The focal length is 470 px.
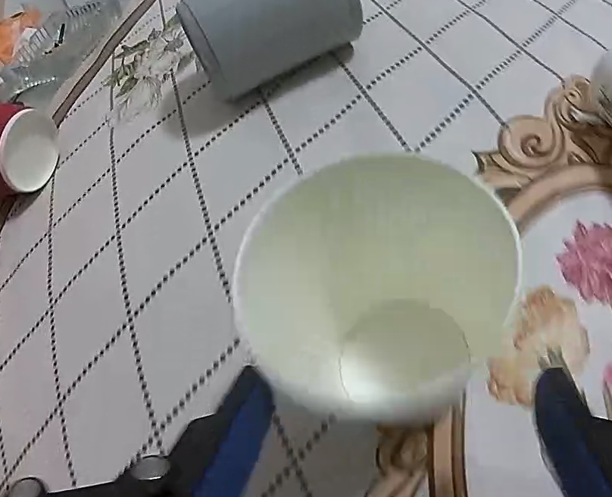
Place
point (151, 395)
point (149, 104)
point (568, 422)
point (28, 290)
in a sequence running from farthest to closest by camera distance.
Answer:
1. point (149, 104)
2. point (28, 290)
3. point (151, 395)
4. point (568, 422)

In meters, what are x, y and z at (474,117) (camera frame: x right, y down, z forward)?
(0.095, -0.076, 0.249)

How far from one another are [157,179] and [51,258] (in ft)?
0.298

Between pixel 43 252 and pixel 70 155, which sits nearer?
pixel 43 252

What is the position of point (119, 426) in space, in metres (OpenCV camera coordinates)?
(-0.095, 0.085, 0.205)

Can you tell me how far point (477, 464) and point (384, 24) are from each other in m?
0.303

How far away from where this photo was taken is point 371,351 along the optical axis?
6.31 inches

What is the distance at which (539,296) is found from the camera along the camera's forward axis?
18.5 cm

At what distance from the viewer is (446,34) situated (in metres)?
0.300

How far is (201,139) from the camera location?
0.297 meters

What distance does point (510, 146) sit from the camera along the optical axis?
0.761ft

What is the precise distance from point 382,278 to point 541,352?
80 mm

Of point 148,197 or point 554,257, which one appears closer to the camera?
point 554,257

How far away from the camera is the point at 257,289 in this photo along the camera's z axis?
0.121m

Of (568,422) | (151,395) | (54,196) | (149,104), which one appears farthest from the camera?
(149,104)

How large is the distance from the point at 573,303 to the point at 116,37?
48.3 centimetres

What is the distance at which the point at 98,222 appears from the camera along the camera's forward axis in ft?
0.931

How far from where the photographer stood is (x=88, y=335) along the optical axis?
23.9 centimetres

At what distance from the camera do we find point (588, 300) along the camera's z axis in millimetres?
177

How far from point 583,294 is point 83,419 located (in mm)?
251

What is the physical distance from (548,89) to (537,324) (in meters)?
0.158

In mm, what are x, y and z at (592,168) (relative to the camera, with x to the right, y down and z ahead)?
(150, -44, 211)

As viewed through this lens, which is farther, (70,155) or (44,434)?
(70,155)
